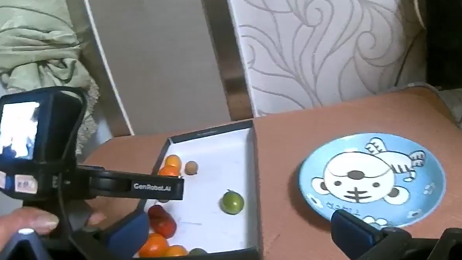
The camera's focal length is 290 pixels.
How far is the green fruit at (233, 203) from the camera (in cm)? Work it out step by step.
Actual span ≈ 3.3 cm
Endpoints: (221, 197), (242, 208)
Span in the image = sqrt((242 - 221)^2 + (208 - 197)^2) = 24 px
Depth = focal length * actual span / span in the image = 290 * 3.3 / 24 = 39.9 cm
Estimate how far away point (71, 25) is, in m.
0.591
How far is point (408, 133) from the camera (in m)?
0.469
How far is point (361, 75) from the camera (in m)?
0.698
